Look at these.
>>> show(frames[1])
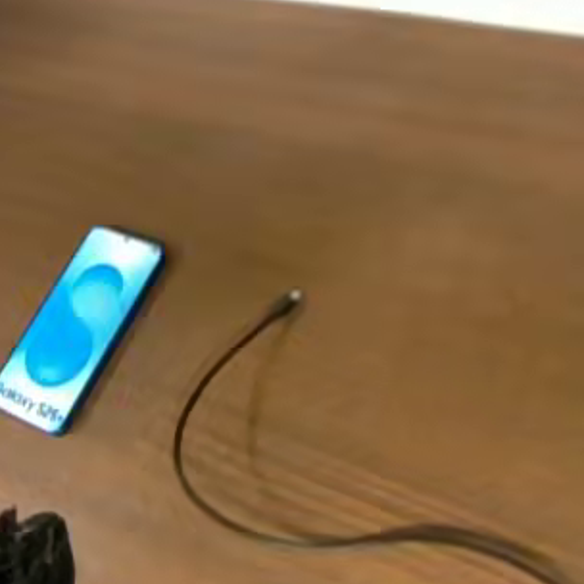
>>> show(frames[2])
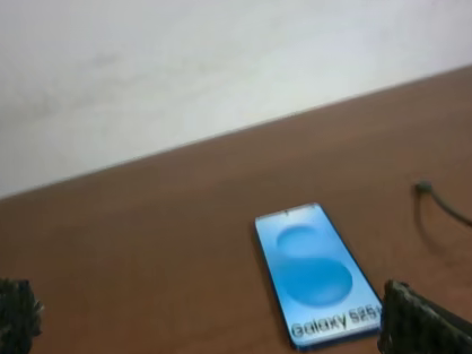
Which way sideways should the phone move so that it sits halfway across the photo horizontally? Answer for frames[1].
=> right
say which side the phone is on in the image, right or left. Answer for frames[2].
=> right
